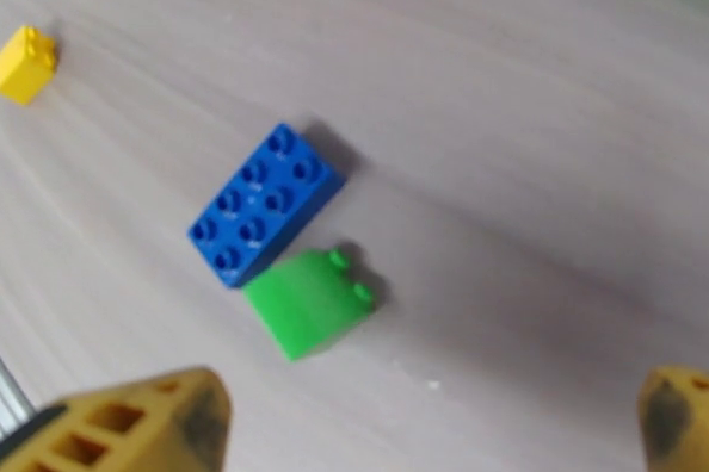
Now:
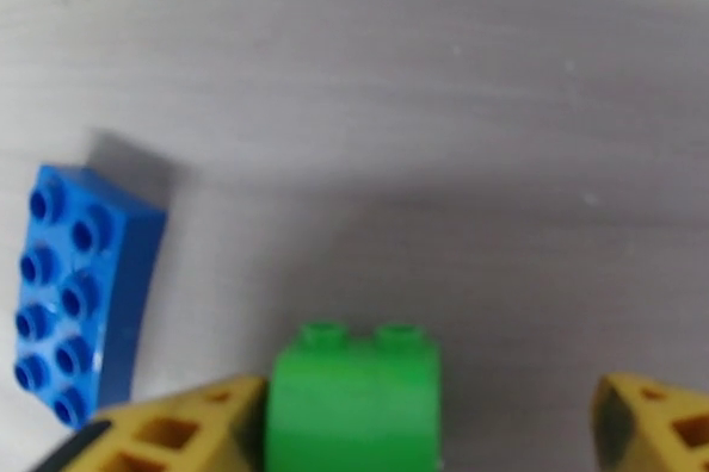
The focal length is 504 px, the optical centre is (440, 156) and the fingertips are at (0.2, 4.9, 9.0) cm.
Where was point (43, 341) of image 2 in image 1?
[234, 215]
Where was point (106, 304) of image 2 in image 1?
[295, 211]
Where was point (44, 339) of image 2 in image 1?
[233, 215]
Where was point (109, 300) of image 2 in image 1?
[298, 210]
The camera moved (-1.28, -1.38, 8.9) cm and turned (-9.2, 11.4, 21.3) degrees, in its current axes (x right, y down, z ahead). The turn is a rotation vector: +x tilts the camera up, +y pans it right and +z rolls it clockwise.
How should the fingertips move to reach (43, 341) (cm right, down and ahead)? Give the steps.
Match in image 1: (234, 215)
Lens distortion: too large to triangulate
Estimated depth ≈ 8.4 cm
Right of the camera ≈ -9.7 cm
Down from the camera ≈ 4.5 cm
Offset = (right, down, depth) − fingertips = (-9.7, 4.5, 8.4) − (0.2, 4.9, 9.0) = (-9.9, -0.4, -0.6) cm
If I closed now, would that point be between the fingertips? no
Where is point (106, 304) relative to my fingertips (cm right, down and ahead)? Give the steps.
Match in image 1: (295, 211)
Lens distortion: too large to triangulate
Estimated depth ≈ 8.5 cm
Right of the camera ≈ -7.2 cm
Down from the camera ≈ 3.2 cm
Offset = (right, down, depth) − fingertips = (-7.2, 3.2, 8.5) − (0.2, 4.9, 9.0) = (-7.4, -1.7, -0.5) cm
If I closed now, would that point be between the fingertips? no
